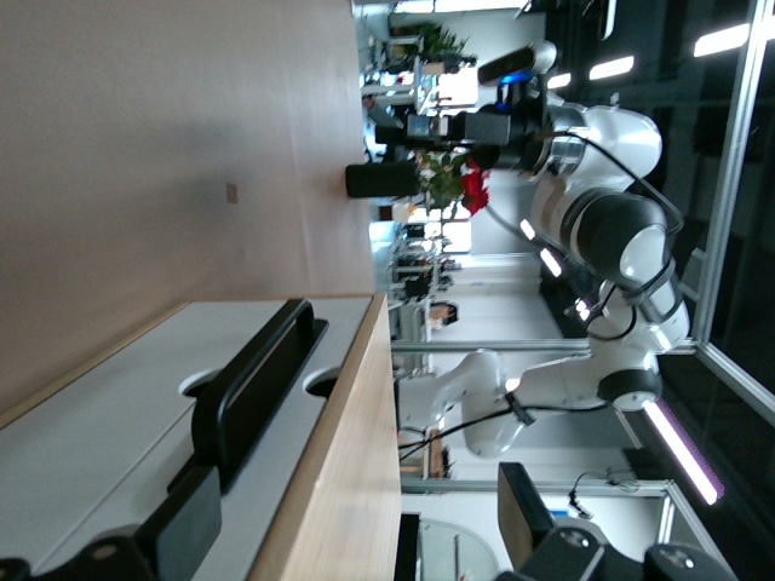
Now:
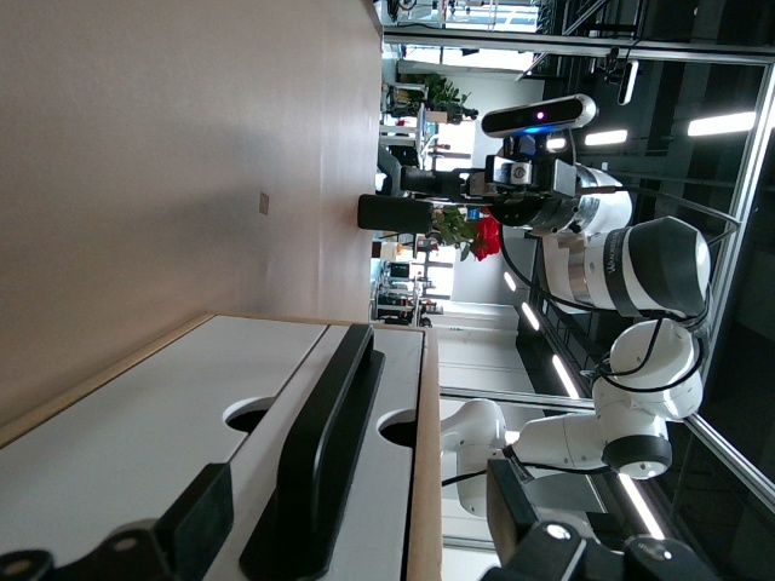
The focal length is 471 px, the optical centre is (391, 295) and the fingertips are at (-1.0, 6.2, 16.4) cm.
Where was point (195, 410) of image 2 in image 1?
[156, 386]
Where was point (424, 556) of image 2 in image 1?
[306, 475]
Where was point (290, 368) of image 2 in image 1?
[242, 342]
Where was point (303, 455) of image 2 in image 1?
[209, 409]
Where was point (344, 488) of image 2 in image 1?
[258, 433]
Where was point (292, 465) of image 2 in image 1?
[200, 417]
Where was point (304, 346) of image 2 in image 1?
[260, 322]
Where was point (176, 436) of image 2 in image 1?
[138, 408]
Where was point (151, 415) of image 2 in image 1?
[122, 394]
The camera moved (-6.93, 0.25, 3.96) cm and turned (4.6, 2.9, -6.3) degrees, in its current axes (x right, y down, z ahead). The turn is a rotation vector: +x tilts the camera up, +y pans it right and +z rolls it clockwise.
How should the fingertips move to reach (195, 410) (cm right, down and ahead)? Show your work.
Same point in image 1: (156, 386)
Lens distortion: small
Without the rotation = (156, 386) rotated by (-4.6, -2.9, 6.3) degrees = (110, 400)
Parallax in x = 110 - 195 = -85 px
Pixels from centre = 110 - 391 = -281 px
Depth = (focal length * move right - pixels from centre * move ahead) / parallax = (471 * (-6.93) - (-281) * 3.96) / (-85) = (-3264.03 - (-1112.76)) / (-85) = -2151.27 / (-85) = 25.3 cm
Right of the camera = (x - centre x) * depth / focal length = (195 - 391) * 25.3 / 471 = -10.5 cm
Down from the camera = (y - centre y) * depth / focal length = (410 - 295) * 25.3 / 471 = 6.2 cm
From the fingertips = (right, down, depth) - fingertips = (-10.5, 6.2, 25.3) - (-1.0, 6.2, 16.4) = (-9.5, 0.0, 8.9) cm
Between the fingers? no
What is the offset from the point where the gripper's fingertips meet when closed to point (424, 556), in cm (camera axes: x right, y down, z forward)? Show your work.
Same point in image 1: (306, 475)
Lens distortion: small
Without the rotation = (306, 475) rotated by (-4.6, -2.9, 6.3) degrees = (255, 510)
Parallax in x = 255 - 424 = -169 px
Pixels from centre = 255 - 391 = -136 px
Depth = (focal length * move right - pixels from centre * move ahead) / parallax = (471 * (-6.93) - (-136) * 3.96) / (-169) = (-3264.03 - (-538.56)) / (-169) = -2725.47 / (-169) = 16.1 cm
Right of the camera = (x - centre x) * depth / focal length = (424 - 391) * 16.1 / 471 = 1.1 cm
Down from the camera = (y - centre y) * depth / focal length = (556 - 295) * 16.1 / 471 = 8.9 cm
From the fingertips = (right, down, depth) - fingertips = (1.1, 8.9, 16.1) - (-1.0, 6.2, 16.4) = (2.1, 2.7, -0.3) cm
Between the fingers? no
